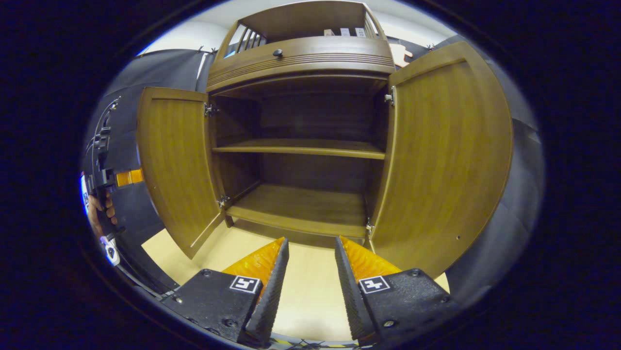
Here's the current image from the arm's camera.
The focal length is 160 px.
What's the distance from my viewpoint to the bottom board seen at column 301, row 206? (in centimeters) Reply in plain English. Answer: The bottom board seen at column 301, row 206 appears at a camera distance of 60.3cm.
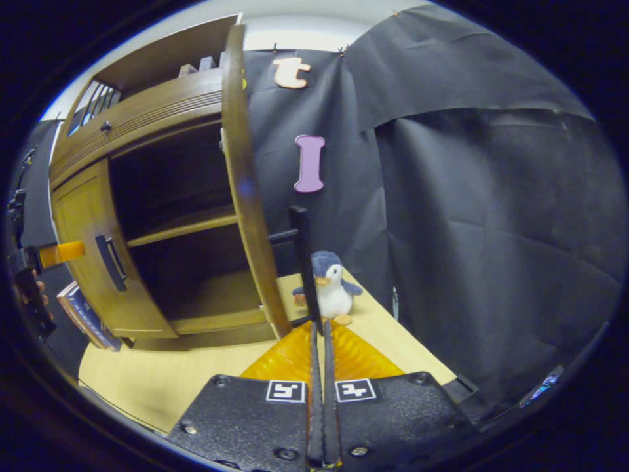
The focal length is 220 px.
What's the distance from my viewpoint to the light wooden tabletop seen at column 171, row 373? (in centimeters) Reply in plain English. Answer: The light wooden tabletop seen at column 171, row 373 appears at a camera distance of 34.5cm.
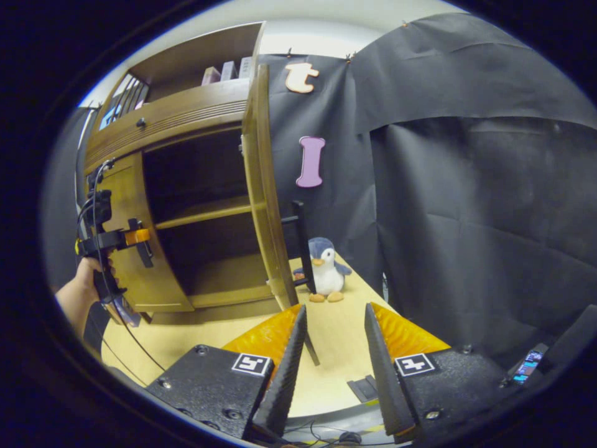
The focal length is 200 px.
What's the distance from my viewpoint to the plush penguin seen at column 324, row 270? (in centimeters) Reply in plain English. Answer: The plush penguin seen at column 324, row 270 appears at a camera distance of 58.0cm.
